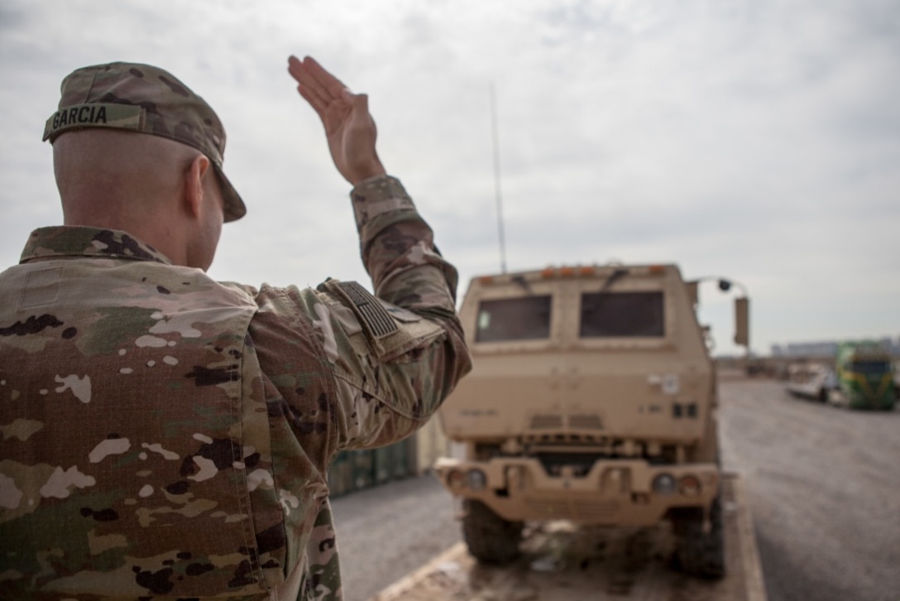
(1) Tell me the distance between the camera and the military patrol cap.
Solution: 4.5 feet
(2) How far is the uniform sleeve at pixel 372,331 from where the picture was taken?
Solution: 4.5 feet
(3) Report the depth value at the uniform collar.
Solution: 4.4 feet
(4) How far is the spot at 66,311 from me, looking through this camera?
Solution: 4.2 feet
(5) I'd like to know the distance between the military patrol cap at pixel 144,112 and the name tape at pixel 94,118.
Solution: 0.2 feet
(6) Distance of the name tape from the lens?
Solution: 4.4 feet
(7) Quick one: depth of the spot at 182,473?
Solution: 4.1 feet
(8) distance the uniform sleeve at pixel 372,331 and the uniform collar at pixel 88,245
Solution: 1.2 feet
